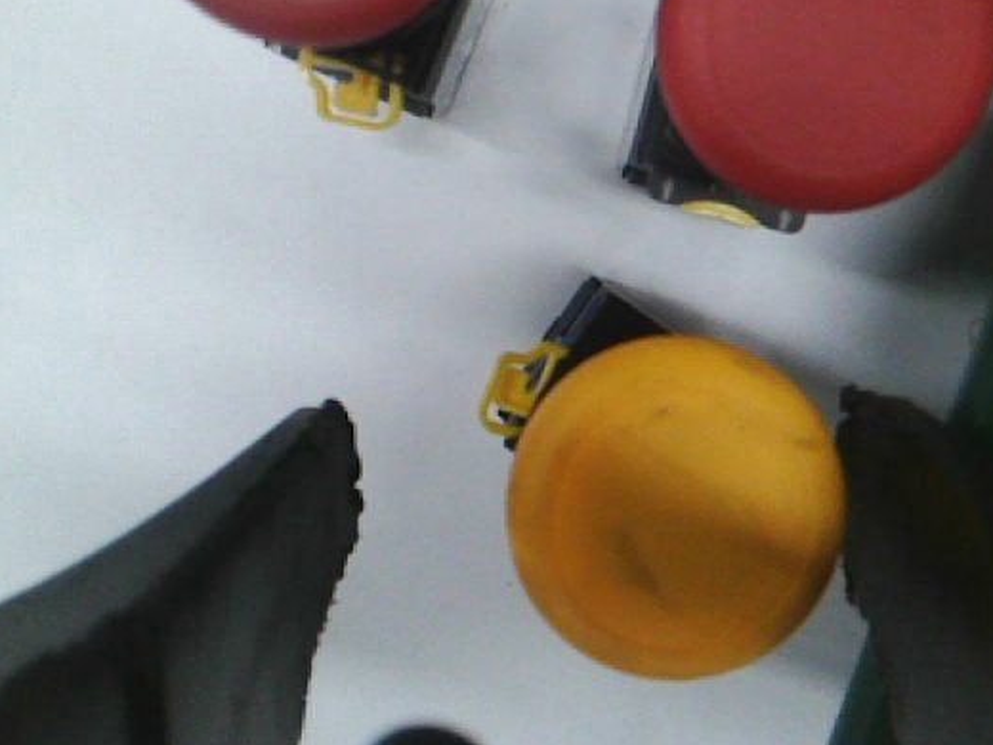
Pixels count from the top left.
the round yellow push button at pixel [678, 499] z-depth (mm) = 103
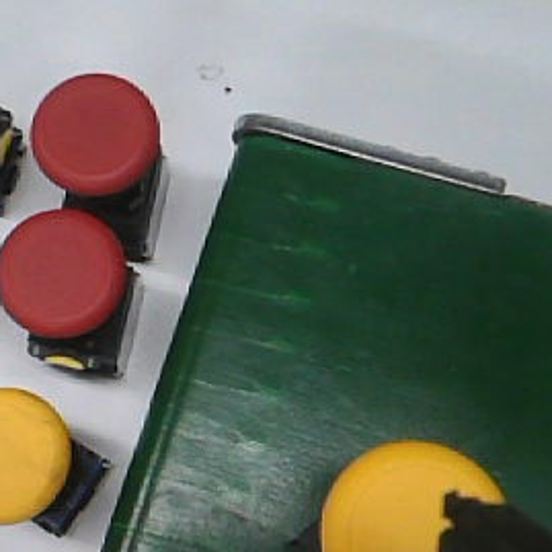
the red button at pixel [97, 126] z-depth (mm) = 298
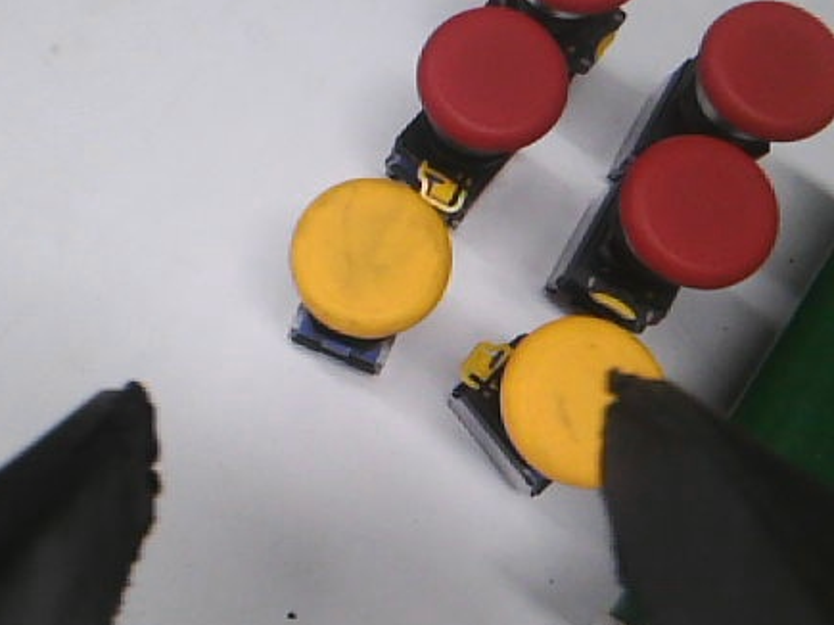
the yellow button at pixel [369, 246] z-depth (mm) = 219
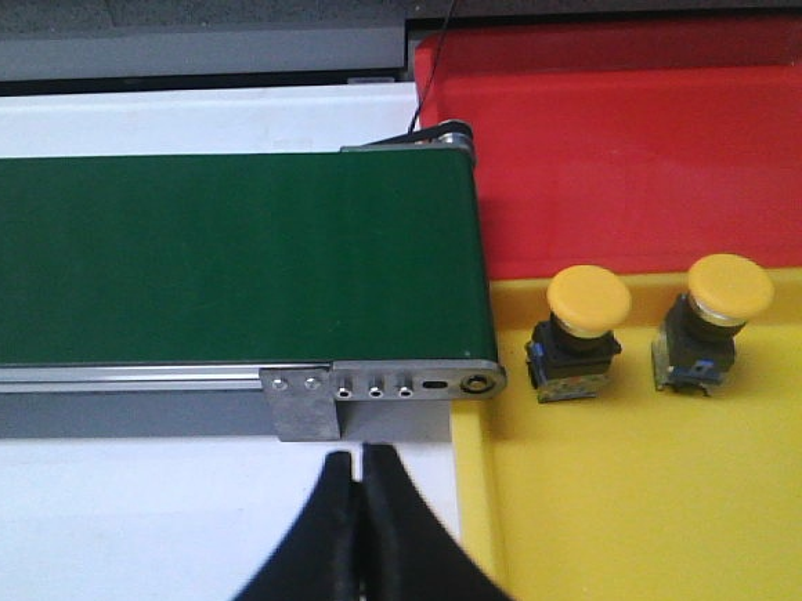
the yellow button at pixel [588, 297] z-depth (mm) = 318
